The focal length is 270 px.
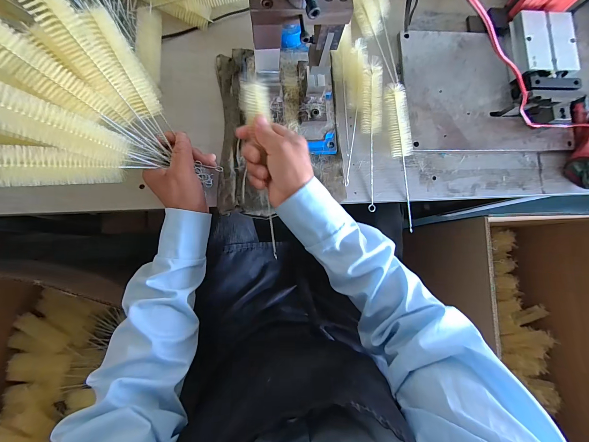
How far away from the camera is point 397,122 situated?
1.478ft

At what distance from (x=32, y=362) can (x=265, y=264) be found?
21.95 inches

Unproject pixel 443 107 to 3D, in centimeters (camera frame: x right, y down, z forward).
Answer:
(26.4, -20.0, 47.7)

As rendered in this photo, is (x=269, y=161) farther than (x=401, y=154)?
No

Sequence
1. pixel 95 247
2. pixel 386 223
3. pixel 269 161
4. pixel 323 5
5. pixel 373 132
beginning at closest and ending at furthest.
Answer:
pixel 323 5, pixel 269 161, pixel 373 132, pixel 386 223, pixel 95 247

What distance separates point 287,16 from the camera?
0.262 meters

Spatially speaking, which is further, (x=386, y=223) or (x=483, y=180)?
(x=386, y=223)

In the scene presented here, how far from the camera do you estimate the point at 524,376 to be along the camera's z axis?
0.777 meters

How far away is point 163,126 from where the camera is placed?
1.200 ft

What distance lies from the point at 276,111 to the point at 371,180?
0.625ft

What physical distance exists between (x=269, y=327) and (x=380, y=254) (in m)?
0.246

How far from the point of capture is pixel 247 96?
14.00 inches

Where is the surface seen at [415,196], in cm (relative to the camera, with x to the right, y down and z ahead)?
(20.7, -4.3, 46.1)

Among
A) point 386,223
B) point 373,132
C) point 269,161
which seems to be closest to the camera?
point 269,161

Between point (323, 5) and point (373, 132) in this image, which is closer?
point (323, 5)

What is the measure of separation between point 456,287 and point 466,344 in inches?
14.05

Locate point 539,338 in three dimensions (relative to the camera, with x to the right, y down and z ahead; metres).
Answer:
(0.690, 0.329, 0.758)

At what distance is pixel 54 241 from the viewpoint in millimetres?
907

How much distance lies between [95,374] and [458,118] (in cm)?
66.2

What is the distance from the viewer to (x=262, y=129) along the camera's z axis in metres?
0.342

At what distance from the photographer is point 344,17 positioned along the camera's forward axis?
26.9 centimetres

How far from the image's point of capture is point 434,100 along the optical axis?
47.8 centimetres

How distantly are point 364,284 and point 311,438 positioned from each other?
0.169 m
